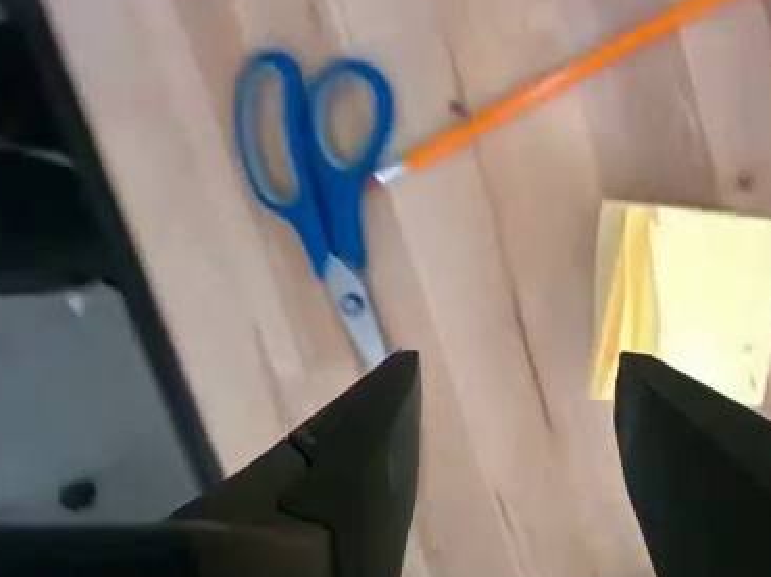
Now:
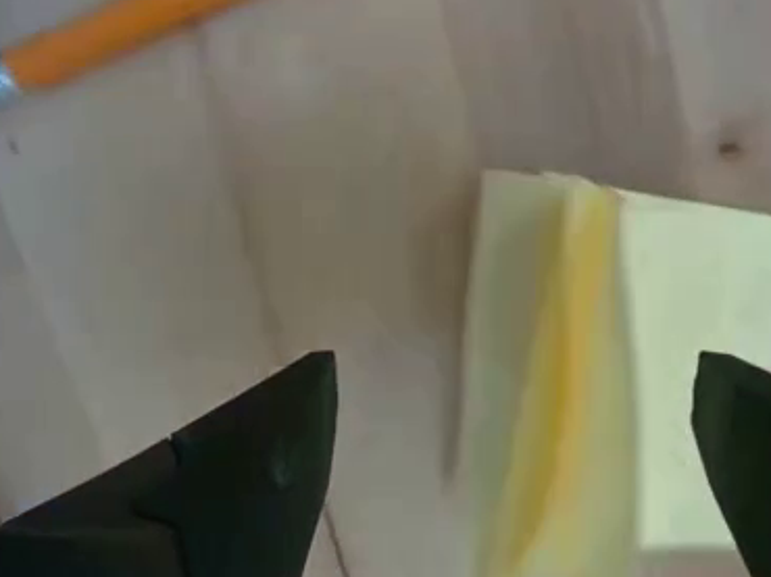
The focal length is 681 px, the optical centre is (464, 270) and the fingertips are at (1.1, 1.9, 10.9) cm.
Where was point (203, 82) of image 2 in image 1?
[479, 166]
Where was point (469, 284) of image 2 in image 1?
[598, 252]
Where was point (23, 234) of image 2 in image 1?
[407, 230]
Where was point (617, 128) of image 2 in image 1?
[677, 175]
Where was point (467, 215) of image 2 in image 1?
[597, 220]
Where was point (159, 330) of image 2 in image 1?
[459, 274]
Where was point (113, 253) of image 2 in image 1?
[442, 240]
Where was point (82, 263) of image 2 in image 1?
[429, 244]
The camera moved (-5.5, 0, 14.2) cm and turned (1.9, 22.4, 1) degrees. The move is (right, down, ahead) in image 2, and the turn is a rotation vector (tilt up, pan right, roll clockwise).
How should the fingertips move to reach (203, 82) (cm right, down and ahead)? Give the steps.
Same point in image 1: (479, 166)
Lens distortion: small
With the camera's turn undone = (479, 166) rotated by (-1.9, -22.4, -1) degrees = (199, 185)
Disparity in y = 185 - 82 = 103 px
Pixels from centre = 185 - 270 = -85 px
Depth = (focal length · move down - pixels from centre · move ahead) / disparity = (681 · 0 - (-85) · 14.2) / 103 = (0 - (-1207)) / 103 = 1207 / 103 = 11.7 cm
Right of the camera = (x - centre x) · depth / focal length = (203 - 464) · 11.7 / 681 = -4.5 cm
Down from the camera = (y - centre y) · depth / focal length = (82 - 270) · 11.7 / 681 = -3.2 cm
Offset = (right, down, depth) - fingertips = (-4.5, -3.2, 11.7) - (1.1, 1.9, 10.9) = (-5.6, -5.1, 0.8) cm
Between the fingers? no
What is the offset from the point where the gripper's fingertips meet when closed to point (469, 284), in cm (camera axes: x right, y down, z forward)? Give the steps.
Same point in image 1: (598, 252)
Lens distortion: small
With the camera's turn undone = (598, 252) rotated by (-1.9, -22.4, -1) degrees = (328, 275)
Disparity in x = 328 - 469 = -141 px
Pixels from centre = 328 - 464 = -136 px
Depth = (focal length · move right - pixels from centre · move ahead) / disparity = (681 · (-5.5) - (-136) · 14.2) / (-141) = (-3745.5 - (-1931.2)) / (-141) = -1814.3 / (-141) = 12.9 cm
Right of the camera = (x - centre x) · depth / focal length = (469 - 464) · 12.9 / 681 = 0.1 cm
Down from the camera = (y - centre y) · depth / focal length = (284 - 270) · 12.9 / 681 = 0.3 cm
Offset = (right, down, depth) - fingertips = (0.1, 0.3, 12.9) - (1.1, 1.9, 10.9) = (-1.0, -1.6, 2.0) cm
Between the fingers? no
